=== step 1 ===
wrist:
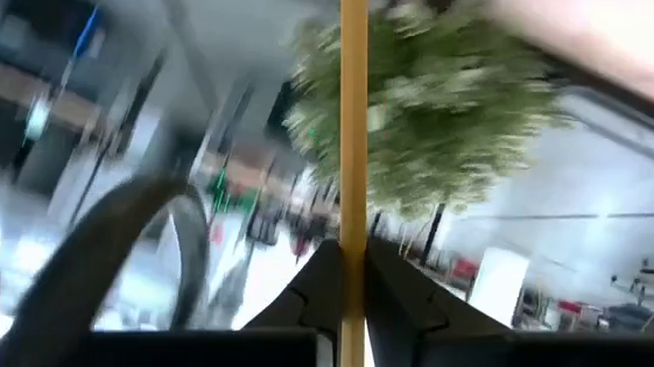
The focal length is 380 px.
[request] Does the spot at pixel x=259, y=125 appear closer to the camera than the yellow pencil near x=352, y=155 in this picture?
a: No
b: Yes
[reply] a
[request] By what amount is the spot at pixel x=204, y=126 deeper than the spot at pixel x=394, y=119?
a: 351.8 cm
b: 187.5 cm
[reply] a
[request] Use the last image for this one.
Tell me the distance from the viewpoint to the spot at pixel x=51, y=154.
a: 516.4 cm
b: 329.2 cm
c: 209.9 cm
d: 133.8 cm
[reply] b
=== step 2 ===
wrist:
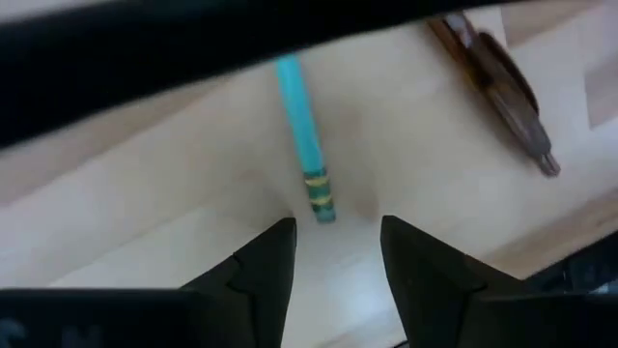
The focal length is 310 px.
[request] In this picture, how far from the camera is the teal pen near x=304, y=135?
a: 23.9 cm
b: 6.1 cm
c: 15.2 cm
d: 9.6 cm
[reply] d
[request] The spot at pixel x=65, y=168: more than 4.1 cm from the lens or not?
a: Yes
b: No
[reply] a
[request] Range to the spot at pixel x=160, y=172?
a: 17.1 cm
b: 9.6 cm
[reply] b
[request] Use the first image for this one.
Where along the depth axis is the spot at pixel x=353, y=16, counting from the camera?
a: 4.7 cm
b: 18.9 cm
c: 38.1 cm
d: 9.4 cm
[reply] d
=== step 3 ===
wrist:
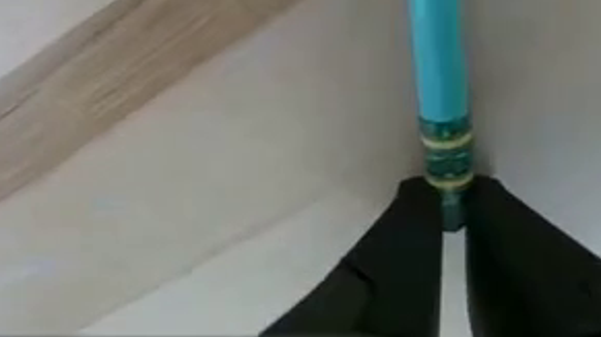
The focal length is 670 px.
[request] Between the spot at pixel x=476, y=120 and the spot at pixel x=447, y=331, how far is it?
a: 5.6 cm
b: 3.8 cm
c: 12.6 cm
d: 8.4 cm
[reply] b
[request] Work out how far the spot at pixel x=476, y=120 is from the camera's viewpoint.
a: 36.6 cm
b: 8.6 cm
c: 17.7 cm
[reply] b
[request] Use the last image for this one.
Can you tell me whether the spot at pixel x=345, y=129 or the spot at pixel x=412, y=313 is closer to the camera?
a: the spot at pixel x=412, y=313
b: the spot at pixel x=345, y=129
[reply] a
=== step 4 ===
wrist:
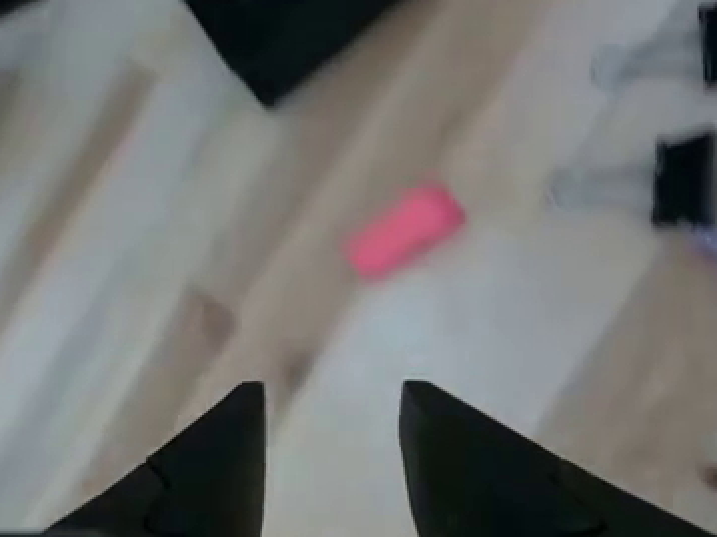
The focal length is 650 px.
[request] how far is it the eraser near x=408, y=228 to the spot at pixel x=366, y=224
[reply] 2.2 cm
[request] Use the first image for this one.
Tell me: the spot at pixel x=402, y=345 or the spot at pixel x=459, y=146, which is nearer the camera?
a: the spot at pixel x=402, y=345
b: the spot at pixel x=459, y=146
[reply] a
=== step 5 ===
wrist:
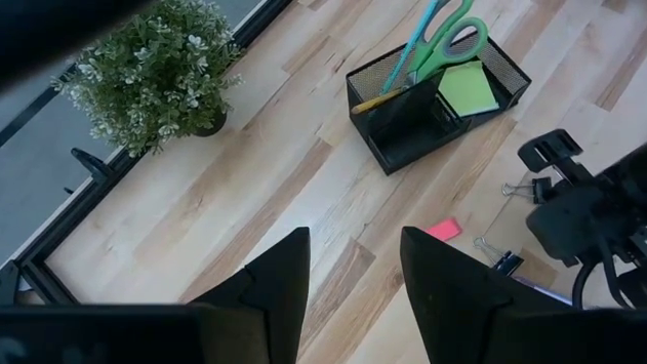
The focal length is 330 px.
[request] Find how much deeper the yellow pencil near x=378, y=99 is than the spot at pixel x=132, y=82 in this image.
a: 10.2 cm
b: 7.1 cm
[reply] b
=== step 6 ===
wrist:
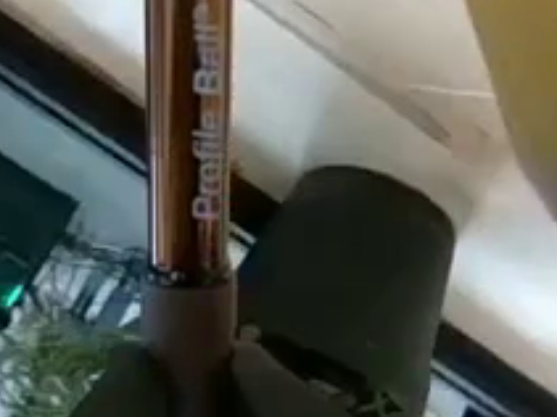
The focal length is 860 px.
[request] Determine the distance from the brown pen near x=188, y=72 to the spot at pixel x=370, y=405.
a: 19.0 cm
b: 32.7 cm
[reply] a
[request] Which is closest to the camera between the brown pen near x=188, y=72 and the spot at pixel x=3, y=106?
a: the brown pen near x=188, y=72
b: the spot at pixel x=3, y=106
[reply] a
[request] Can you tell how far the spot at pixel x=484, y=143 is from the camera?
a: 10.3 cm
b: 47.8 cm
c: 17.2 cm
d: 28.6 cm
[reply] d
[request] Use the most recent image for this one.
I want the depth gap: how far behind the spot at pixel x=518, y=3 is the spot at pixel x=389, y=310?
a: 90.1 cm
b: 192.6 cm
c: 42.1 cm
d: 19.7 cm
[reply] d
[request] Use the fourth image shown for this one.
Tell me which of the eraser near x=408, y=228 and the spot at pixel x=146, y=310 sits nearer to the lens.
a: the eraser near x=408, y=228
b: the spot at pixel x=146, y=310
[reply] a
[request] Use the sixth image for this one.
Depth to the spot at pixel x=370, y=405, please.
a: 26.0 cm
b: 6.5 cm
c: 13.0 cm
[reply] a
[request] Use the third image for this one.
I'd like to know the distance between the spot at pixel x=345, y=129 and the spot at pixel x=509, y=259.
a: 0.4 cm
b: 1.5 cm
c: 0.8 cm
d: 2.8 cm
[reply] d
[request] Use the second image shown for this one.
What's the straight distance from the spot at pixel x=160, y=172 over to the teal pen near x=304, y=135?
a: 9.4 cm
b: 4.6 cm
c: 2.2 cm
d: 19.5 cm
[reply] b
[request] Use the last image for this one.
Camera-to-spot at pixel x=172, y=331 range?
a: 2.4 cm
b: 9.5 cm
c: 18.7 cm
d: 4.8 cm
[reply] b
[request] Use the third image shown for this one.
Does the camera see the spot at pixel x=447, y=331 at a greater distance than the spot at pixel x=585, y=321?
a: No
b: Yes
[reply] b
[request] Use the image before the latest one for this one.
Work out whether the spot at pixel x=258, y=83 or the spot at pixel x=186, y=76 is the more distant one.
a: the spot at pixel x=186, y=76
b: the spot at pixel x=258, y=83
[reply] b
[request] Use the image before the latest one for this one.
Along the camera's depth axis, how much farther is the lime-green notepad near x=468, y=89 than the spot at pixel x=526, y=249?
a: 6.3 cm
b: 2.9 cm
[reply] a
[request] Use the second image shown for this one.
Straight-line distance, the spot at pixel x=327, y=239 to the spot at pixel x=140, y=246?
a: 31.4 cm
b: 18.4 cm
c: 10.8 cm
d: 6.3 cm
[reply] d
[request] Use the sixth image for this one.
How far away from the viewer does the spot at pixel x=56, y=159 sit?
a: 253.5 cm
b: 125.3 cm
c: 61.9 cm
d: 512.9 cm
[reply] a
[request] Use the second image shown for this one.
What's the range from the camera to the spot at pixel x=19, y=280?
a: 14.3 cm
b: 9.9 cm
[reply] b
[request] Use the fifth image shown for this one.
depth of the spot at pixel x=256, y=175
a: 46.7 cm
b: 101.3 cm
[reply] a
